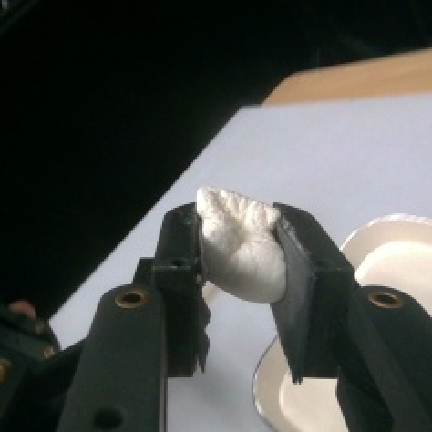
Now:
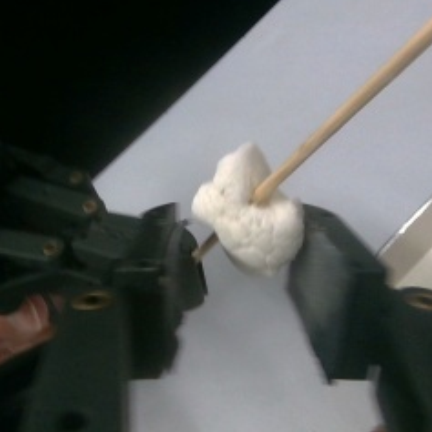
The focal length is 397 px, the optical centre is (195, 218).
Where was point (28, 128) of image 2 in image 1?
[8, 253]
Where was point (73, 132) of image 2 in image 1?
[51, 252]
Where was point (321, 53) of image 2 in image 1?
[240, 184]
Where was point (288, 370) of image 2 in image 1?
out of view
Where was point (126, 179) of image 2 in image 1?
[94, 298]
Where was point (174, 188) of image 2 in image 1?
hidden
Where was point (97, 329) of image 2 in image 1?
on the gripper
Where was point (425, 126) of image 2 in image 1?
hidden
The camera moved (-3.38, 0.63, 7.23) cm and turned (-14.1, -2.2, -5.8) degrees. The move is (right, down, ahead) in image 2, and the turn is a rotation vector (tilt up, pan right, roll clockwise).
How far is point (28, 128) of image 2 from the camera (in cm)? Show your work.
In image 1: (8, 253)
Lens distortion: small
With the camera's turn undone = (8, 253) rotated by (14.1, 2.2, 5.8) degrees = (26, 137)
Shift in y = 137 - 128 = 9 px, too small to triangulate
Depth ≈ 88.5 cm
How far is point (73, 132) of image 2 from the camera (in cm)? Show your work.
In image 1: (51, 252)
Lens distortion: small
With the camera's turn undone = (51, 252) rotated by (14.1, 2.2, 5.8) degrees = (69, 140)
Shift in y = 140 - 132 = 8 px, too small to triangulate
Depth ≈ 90.3 cm
